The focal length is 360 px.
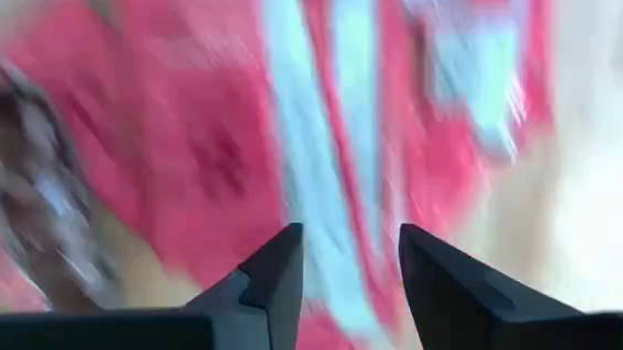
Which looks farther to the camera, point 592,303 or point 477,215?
point 592,303

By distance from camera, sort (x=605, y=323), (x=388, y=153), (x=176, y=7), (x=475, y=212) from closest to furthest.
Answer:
(x=605, y=323) → (x=176, y=7) → (x=388, y=153) → (x=475, y=212)

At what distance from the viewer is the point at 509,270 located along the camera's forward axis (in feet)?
0.599

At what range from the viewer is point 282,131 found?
0.137 metres

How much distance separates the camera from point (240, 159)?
0.136m

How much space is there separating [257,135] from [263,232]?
3.9cm

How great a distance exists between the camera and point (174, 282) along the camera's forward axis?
14.6 cm

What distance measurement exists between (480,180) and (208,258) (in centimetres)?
12.8

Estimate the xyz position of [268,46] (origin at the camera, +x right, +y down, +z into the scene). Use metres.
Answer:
(-0.015, -0.046, 0.129)

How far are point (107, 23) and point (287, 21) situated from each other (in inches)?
2.37

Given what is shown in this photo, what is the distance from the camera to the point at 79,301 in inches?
5.39

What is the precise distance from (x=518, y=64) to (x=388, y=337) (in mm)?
143

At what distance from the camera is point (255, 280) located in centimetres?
6.9

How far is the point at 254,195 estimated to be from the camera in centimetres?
14.0

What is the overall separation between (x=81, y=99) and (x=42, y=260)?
0.199 ft

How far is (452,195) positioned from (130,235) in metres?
0.136

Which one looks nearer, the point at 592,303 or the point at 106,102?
the point at 106,102

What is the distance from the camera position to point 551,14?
6.09 inches

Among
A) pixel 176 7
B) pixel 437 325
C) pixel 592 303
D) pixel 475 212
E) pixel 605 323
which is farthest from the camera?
pixel 592 303

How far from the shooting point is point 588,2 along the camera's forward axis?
0.516 feet

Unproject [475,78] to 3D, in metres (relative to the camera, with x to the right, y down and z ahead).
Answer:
(0.070, -0.041, 0.148)

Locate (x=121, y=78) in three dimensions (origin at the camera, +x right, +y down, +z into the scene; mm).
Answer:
(-65, -33, 125)

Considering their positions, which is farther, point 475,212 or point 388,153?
point 475,212
